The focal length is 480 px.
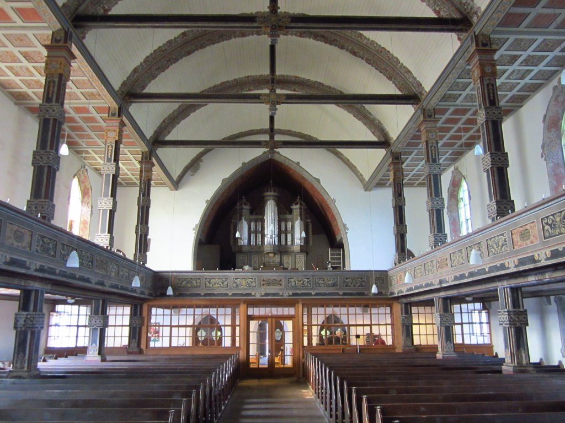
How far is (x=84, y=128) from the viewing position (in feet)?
55.1

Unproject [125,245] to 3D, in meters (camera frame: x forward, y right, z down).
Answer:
(22.53, -7.44, 1.63)

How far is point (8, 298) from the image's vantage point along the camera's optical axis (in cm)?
1511

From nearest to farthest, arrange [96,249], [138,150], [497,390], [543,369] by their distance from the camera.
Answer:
[497,390]
[543,369]
[96,249]
[138,150]

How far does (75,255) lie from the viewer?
9055mm

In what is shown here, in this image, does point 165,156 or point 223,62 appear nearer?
point 223,62

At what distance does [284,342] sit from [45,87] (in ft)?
40.5

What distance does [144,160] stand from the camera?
58.5 feet

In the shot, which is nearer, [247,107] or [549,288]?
[549,288]

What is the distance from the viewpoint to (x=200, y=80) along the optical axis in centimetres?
1747

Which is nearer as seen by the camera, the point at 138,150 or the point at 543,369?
the point at 543,369

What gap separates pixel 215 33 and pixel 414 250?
13705 mm

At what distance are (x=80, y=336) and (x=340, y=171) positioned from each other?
1381 centimetres

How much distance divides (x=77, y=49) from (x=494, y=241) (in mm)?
10185

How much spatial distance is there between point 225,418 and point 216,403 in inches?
22.3

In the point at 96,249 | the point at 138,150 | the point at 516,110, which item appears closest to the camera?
the point at 96,249

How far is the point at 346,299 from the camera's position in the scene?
718 inches

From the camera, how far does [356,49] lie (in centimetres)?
1512

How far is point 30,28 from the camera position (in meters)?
10.9

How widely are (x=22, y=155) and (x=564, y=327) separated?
17.5m

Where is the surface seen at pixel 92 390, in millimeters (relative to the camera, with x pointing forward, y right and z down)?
(6918, -2765, 2613)

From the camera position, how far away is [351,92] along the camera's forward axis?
59.2 feet

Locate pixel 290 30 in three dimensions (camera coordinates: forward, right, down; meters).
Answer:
(11.80, 0.20, -4.51)
